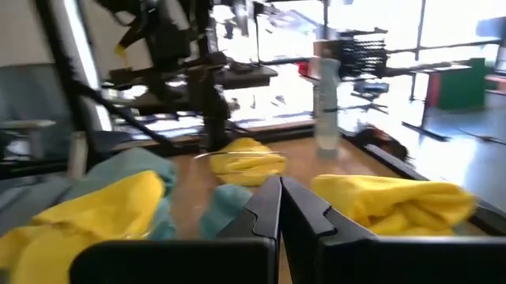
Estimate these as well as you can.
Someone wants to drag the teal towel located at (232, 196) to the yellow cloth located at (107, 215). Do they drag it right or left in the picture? left
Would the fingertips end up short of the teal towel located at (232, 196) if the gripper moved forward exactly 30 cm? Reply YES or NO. NO
